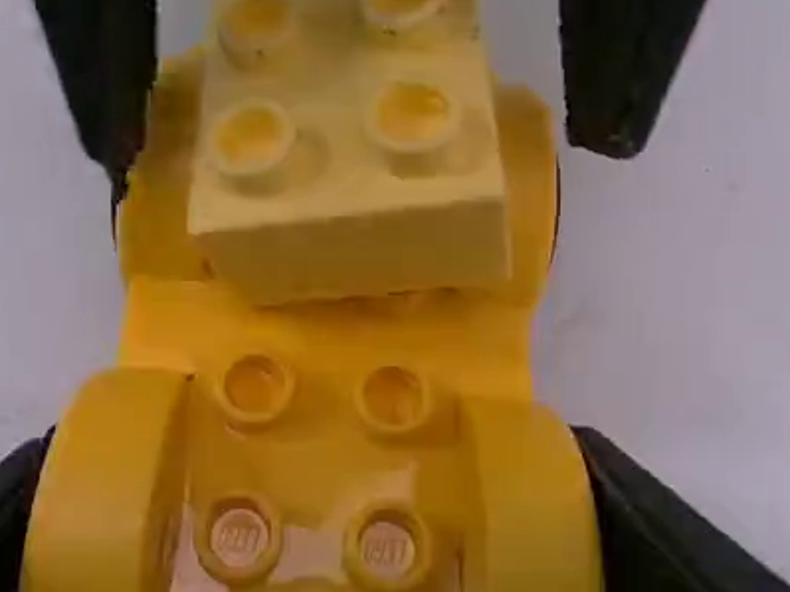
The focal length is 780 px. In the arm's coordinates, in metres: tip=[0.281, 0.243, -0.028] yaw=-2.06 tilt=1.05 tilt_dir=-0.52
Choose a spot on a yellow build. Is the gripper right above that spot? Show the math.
Yellow build: pixel (337, 480)
Where the gripper would land: (317, 478)
Gap right in the picture ~ 0.001 m
Gap up in the picture ~ -0.003 m
Picture right, in the arm's axes = (cos(yaw), sin(yaw)) = (cos(-2.06), sin(-2.06)) = (-0.470, -0.883)
Picture up, in the arm's axes = (-sin(yaw), cos(yaw)) = (0.883, -0.470)
Move = gap right * picture right + gap up * picture up = 0.001 * (-0.470, -0.883) + (-0.003) * (0.883, -0.470) = (-0.003, 0.001) m
Target = tip + move = (0.281, 0.243) + (-0.003, 0.001) = (0.278, 0.244) m
Length of the move = sqrt((-0.003)**2 + 0.001**2) = 0.003 m
Lined up (within 0.02 m)? 0.003 < 0.02, so yes
